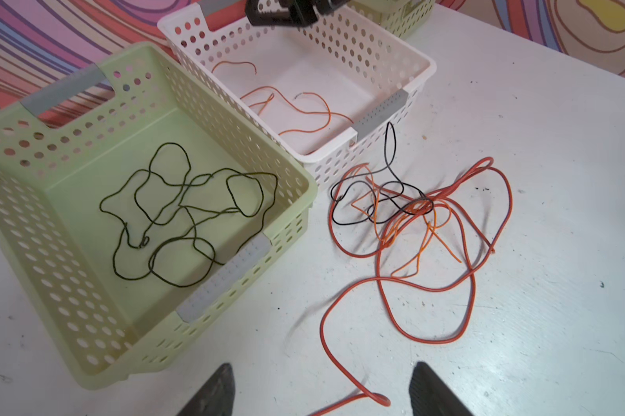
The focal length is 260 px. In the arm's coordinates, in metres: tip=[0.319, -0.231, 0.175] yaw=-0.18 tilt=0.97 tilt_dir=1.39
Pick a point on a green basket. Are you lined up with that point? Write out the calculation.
Green basket: pixel (39, 172)
Where the gripper would land if lowered vertically: (319, 384)
Gap right in the image ≈ -0.325 m
Gap up in the image ≈ 0.204 m
Image right, in the arm's axes = (cos(yaw), sin(yaw)) = (cos(-0.18), sin(-0.18)) = (0.984, -0.179)
Image up, in the arm's axes = (-sin(yaw), cos(yaw)) = (0.179, 0.984)
Move = gap right × image right + gap up × image up = -0.325 × (0.984, -0.179) + 0.204 × (0.179, 0.984) = (-0.283, 0.259) m
Goal = tip + move = (0.319, -0.231) + (-0.283, 0.259) = (0.036, 0.028) m
Distance to move = √((-0.283)² + 0.259²) = 0.384 m
Lined up (within 0.02 m)? 0.384 ≥ 0.02, so no
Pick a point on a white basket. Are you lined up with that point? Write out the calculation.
White basket: pixel (340, 58)
Where the gripper would land if lowered vertically: (319, 384)
Gap right in the image ≈ 0.032 m
Gap up in the image ≈ 0.409 m
Image right, in the arm's axes = (cos(yaw), sin(yaw)) = (cos(-0.18), sin(-0.18)) = (0.984, -0.179)
Image up, in the arm's axes = (-sin(yaw), cos(yaw)) = (0.179, 0.984)
Move = gap right × image right + gap up × image up = 0.032 × (0.984, -0.179) + 0.409 × (0.179, 0.984) = (0.105, 0.397) m
Goal = tip + move = (0.319, -0.231) + (0.105, 0.397) = (0.424, 0.166) m
Distance to move = √(0.105² + 0.397²) = 0.411 m
Lined up (within 0.02 m)? 0.411 ≥ 0.02, so no
